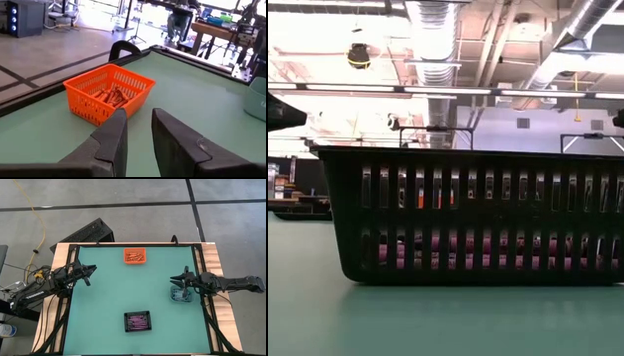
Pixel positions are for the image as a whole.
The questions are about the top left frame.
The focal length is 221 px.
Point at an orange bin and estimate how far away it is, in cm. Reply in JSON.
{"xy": [90, 103], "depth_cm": 37.8}
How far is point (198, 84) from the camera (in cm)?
66.8
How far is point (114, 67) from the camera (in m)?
0.513
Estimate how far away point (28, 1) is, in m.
2.972
